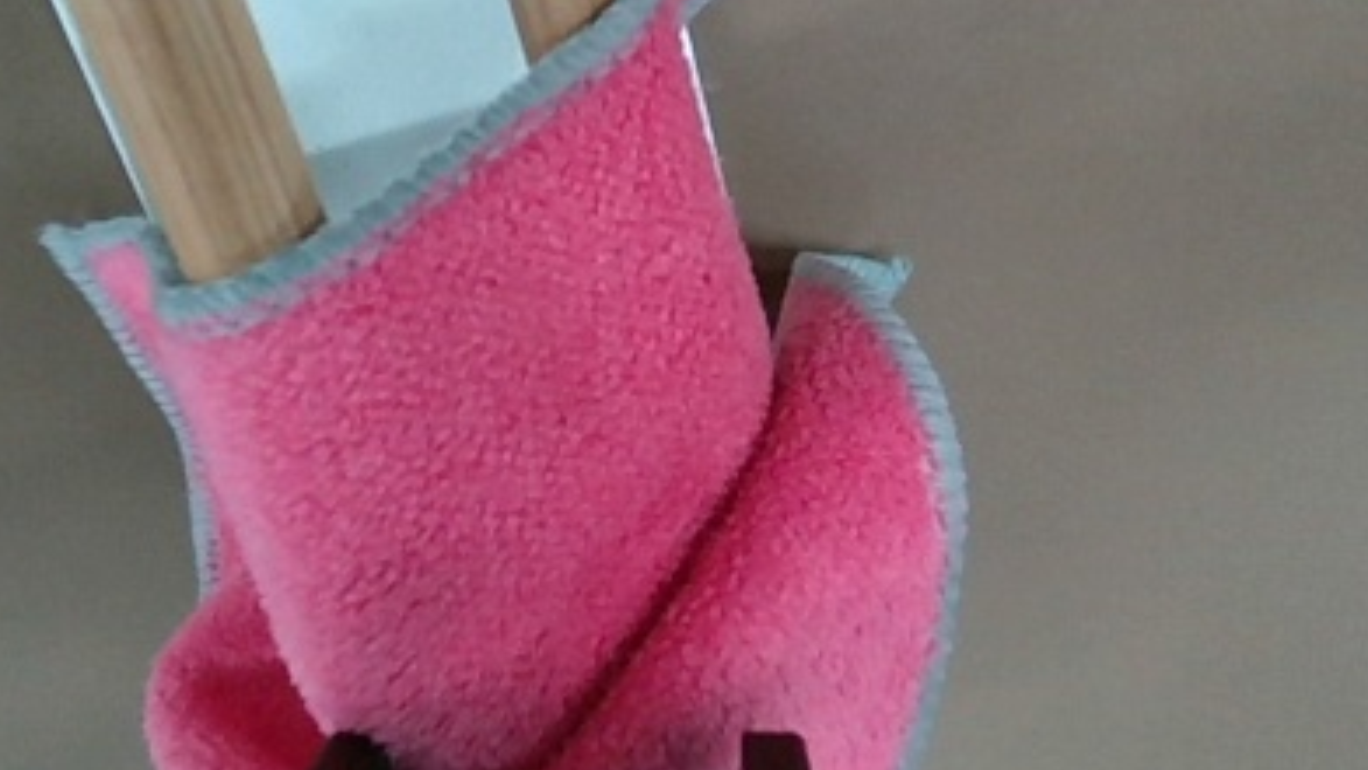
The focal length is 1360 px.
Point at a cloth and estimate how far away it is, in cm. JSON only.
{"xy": [551, 523], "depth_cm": 14.7}
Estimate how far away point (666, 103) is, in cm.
15.1
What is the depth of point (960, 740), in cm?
36.4
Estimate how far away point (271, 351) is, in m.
0.13
